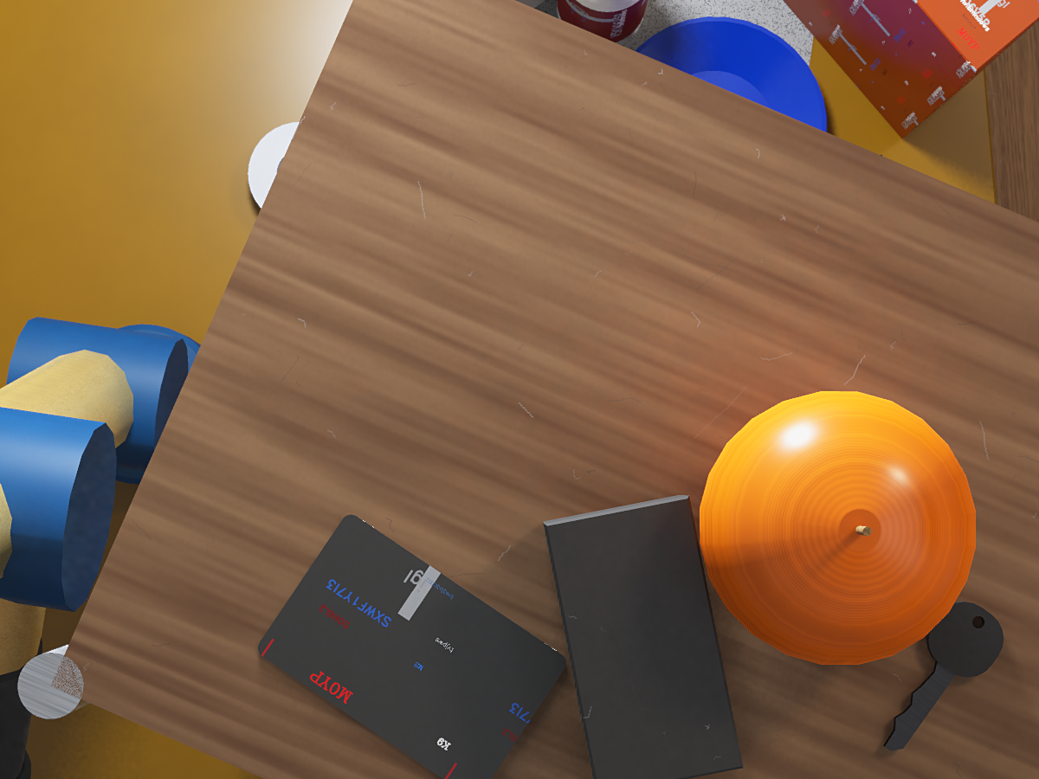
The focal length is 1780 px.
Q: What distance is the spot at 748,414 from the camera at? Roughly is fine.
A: approximately 0.58 meters
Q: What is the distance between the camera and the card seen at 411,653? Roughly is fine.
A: approximately 0.57 meters
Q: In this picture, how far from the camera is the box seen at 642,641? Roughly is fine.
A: approximately 0.54 meters
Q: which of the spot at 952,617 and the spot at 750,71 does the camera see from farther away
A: the spot at 750,71
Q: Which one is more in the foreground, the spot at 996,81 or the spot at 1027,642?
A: the spot at 1027,642
